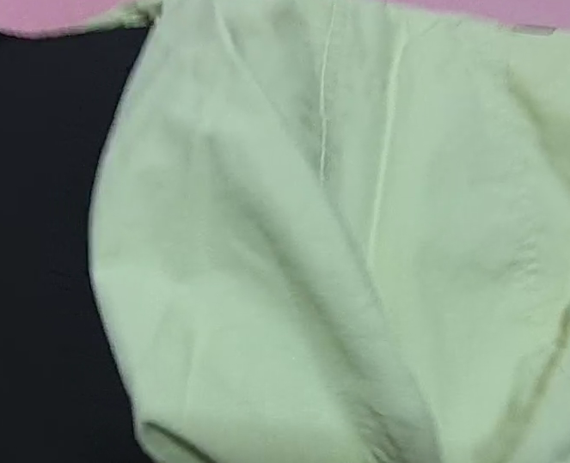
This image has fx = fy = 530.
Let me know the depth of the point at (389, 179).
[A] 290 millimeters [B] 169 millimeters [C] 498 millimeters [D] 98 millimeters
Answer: [B] 169 millimeters
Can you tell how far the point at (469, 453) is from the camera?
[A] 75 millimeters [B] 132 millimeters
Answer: [B] 132 millimeters
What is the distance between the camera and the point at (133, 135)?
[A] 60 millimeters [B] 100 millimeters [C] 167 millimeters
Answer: [C] 167 millimeters
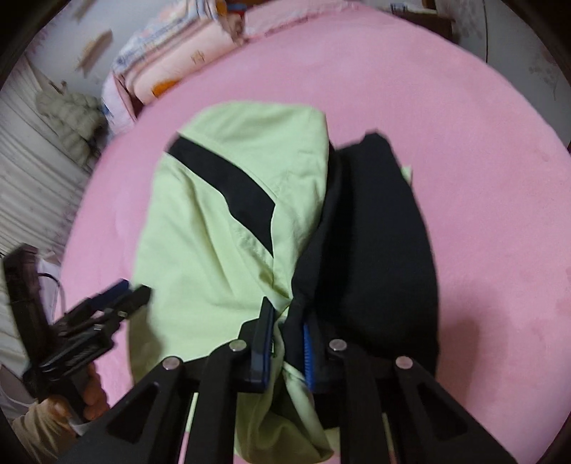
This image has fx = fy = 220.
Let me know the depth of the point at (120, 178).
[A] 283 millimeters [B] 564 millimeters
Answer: [B] 564 millimeters
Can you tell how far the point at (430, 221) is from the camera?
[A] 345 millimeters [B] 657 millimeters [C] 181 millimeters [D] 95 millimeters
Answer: [C] 181 millimeters
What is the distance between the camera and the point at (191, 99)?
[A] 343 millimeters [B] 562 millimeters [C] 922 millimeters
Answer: [B] 562 millimeters
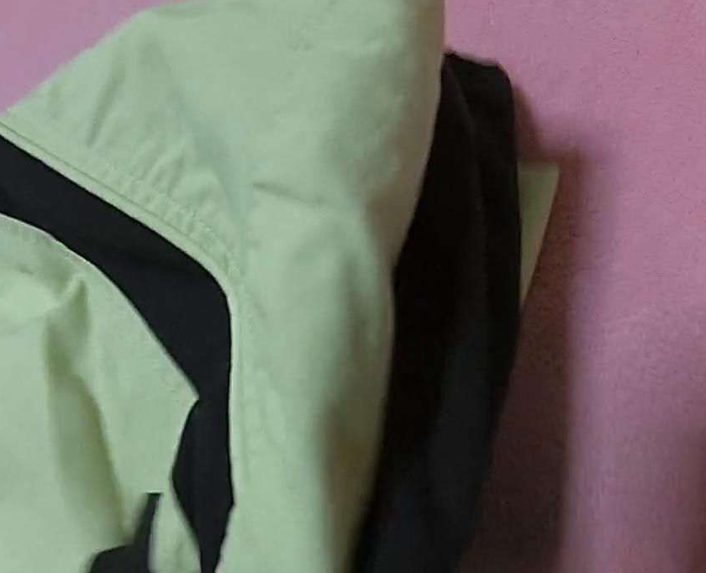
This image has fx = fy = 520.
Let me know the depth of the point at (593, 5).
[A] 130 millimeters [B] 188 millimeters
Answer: [A] 130 millimeters
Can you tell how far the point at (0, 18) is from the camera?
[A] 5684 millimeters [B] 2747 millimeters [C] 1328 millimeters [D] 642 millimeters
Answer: [D] 642 millimeters
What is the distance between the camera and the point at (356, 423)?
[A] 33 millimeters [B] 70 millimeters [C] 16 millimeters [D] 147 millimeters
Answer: [B] 70 millimeters
